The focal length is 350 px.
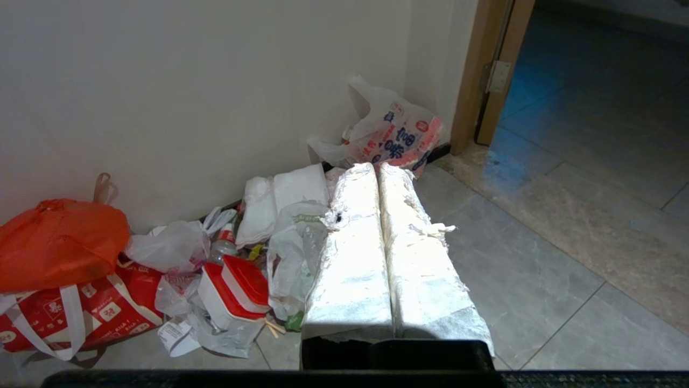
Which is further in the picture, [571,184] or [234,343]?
[571,184]

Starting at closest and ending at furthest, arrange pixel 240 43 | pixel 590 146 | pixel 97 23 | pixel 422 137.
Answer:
pixel 97 23 → pixel 240 43 → pixel 422 137 → pixel 590 146

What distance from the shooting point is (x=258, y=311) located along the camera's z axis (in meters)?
0.78

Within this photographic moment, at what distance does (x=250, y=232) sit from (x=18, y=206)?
1.542 feet

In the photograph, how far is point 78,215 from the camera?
2.189 ft

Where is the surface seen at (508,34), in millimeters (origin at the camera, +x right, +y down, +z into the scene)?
(484, -479, 1026)

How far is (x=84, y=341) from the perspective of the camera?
0.70 m

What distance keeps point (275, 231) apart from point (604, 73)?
2011 mm

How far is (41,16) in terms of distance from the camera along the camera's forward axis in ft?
1.89

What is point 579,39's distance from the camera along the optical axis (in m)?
2.17

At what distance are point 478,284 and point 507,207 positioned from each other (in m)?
0.32

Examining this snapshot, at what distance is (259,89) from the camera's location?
2.924 feet

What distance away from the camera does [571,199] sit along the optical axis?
3.620 ft

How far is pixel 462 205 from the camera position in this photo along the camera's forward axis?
42.48 inches

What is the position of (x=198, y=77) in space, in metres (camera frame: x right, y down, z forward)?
(-0.336, -0.268, 0.782)

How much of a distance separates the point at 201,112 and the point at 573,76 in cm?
186.3

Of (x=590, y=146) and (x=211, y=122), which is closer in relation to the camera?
(x=211, y=122)

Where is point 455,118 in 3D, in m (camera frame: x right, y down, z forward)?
(0.374, -0.262, 1.188)

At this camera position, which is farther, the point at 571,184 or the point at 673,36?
the point at 673,36

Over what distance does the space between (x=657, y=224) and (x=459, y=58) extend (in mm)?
780

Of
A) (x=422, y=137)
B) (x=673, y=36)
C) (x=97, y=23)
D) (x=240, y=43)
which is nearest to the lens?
(x=97, y=23)

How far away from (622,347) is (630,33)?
2397 millimetres

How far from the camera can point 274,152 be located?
1032 mm
